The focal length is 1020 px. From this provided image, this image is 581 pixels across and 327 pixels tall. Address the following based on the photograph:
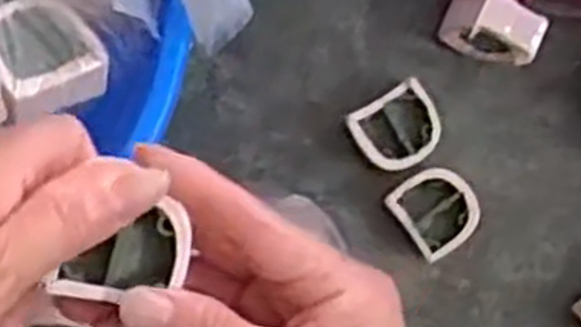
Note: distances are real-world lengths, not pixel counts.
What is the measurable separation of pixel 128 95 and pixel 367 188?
0.644 ft

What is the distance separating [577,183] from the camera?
1.938 feet

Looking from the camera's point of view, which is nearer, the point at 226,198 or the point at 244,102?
the point at 226,198

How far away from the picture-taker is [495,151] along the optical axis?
594mm

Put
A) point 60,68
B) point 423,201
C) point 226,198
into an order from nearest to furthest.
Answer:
point 226,198
point 60,68
point 423,201

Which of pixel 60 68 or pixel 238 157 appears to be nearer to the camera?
pixel 60 68

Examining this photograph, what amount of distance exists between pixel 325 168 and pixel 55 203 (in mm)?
316

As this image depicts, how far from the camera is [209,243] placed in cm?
32.3

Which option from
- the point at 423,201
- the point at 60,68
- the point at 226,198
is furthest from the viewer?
the point at 423,201

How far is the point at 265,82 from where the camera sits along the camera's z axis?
0.599 m

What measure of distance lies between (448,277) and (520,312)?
45 millimetres

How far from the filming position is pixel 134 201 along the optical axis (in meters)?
0.308

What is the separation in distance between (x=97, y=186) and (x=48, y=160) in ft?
0.070

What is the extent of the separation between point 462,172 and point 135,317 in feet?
1.027

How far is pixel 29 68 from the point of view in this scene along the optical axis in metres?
0.413

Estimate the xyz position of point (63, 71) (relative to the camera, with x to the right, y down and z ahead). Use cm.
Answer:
(-9.2, -3.7, 41.5)

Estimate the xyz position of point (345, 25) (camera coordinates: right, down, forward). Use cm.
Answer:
(3.2, -7.9, 59.6)

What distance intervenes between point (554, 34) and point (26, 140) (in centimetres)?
36.0

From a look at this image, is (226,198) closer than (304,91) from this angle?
Yes

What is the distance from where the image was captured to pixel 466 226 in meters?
0.568

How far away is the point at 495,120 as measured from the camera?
595 millimetres

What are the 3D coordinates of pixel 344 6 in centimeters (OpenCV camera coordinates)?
(3.1, -9.0, 59.5)

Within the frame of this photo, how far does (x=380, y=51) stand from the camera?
597mm
